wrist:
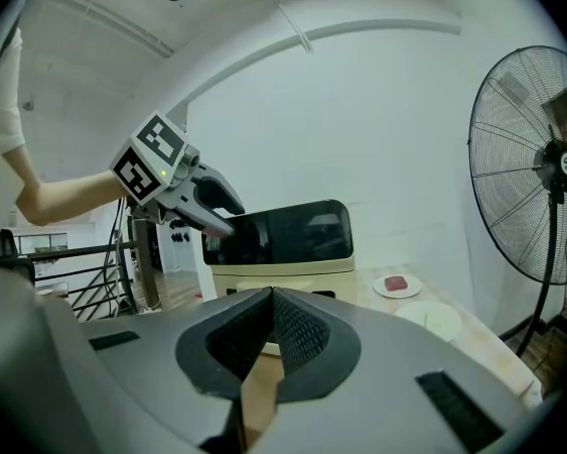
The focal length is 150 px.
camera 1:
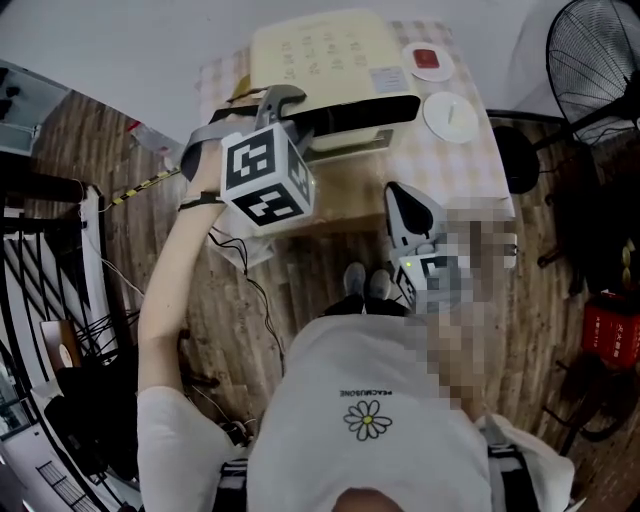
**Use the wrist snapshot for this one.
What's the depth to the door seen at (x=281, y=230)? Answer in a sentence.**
The camera is 21.1 cm from the door seen at (x=281, y=230).

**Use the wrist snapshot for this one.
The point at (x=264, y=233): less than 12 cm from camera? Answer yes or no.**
no

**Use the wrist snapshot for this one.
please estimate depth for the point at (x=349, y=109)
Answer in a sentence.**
The point at (x=349, y=109) sits about 55.8 cm away.

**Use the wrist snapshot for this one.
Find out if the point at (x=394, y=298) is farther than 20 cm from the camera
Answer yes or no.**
yes

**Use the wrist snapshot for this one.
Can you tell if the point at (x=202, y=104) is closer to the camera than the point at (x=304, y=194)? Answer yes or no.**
no

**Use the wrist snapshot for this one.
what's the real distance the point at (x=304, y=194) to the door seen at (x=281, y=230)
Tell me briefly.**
Somewhere around 49.5 cm.

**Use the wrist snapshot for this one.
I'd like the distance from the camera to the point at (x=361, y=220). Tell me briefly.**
Roughly 60.2 cm.

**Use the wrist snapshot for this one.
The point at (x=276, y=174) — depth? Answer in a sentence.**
It's about 70.6 cm away.

